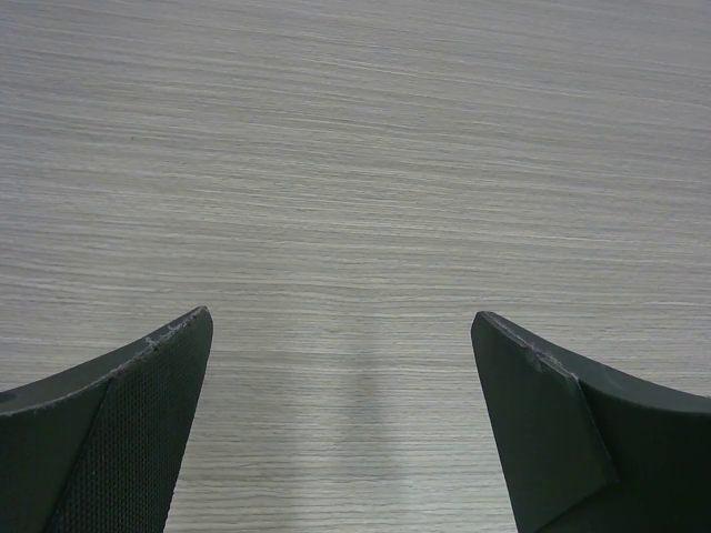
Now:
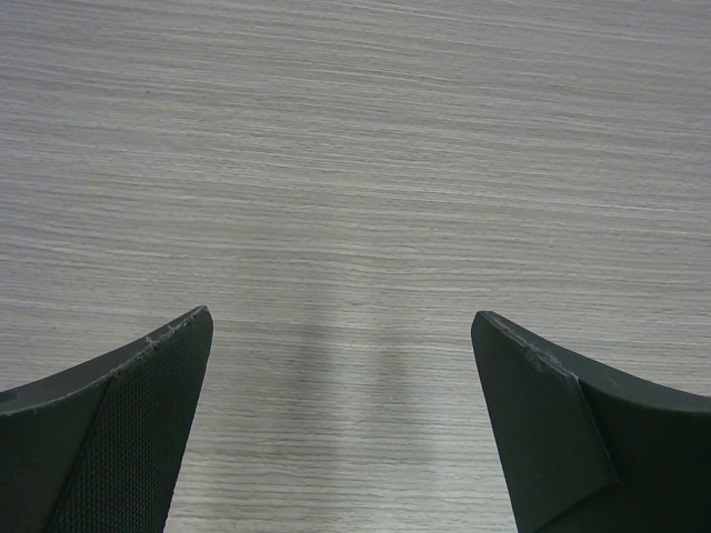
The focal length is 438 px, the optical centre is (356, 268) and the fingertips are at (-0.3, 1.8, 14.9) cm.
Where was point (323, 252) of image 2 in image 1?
[301, 283]
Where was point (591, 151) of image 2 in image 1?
[537, 190]
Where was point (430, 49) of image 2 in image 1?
[393, 101]
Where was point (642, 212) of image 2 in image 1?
[584, 242]
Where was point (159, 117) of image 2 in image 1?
[143, 160]
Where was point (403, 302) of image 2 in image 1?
[377, 328]
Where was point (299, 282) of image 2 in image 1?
[280, 312]
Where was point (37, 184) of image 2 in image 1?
[23, 224]
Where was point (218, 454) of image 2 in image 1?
[205, 480]
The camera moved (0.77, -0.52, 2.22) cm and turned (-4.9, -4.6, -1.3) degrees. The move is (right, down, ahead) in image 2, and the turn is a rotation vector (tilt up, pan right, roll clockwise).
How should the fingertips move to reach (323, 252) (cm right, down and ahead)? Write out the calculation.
In image 1: (301, 283)
Lens distortion: small
Corrected for the turn = (301, 283) rotated by (4.9, 4.6, 1.3) degrees = (337, 245)
Parallax in x = 337 - 323 = 14 px
Pixels from centre = 337 - 356 = -19 px
Depth = (focal length * move right - pixels from centre * move ahead) / parallax = (438 * 0.77 - (-19) * 2.22) / 14 = (337.26 - (-42.18)) / 14 = 379.44 / 14 = 27.1 cm
Right of the camera = (x - centre x) * depth / focal length = (323 - 356) * 27.1 / 438 = -2.0 cm
Down from the camera = (y - centre y) * depth / focal length = (252 - 268) * 27.1 / 438 = -1.0 cm
From the fingertips = (right, down, depth) - fingertips = (-2.0, -1.0, 27.1) - (-0.3, 1.8, 14.9) = (-1.7, -2.8, 12.2) cm
Would the fingertips close on that exact spot? no
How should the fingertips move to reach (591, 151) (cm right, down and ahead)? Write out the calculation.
In image 1: (537, 190)
Lens distortion: small
Corrected for the turn = (537, 190) rotated by (4.9, 4.6, 1.3) degrees = (586, 152)
Parallax in x = 586 - 591 = -5 px, too small to triangulate
Depth ≈ 31.4 cm
Right of the camera ≈ 17.1 cm
Down from the camera ≈ -8.5 cm
From the fingertips = (right, down, depth) - fingertips = (17.1, -8.5, 31.4) - (-0.3, 1.8, 14.9) = (17.4, -10.3, 16.5) cm
Would the fingertips close on that exact spot? no
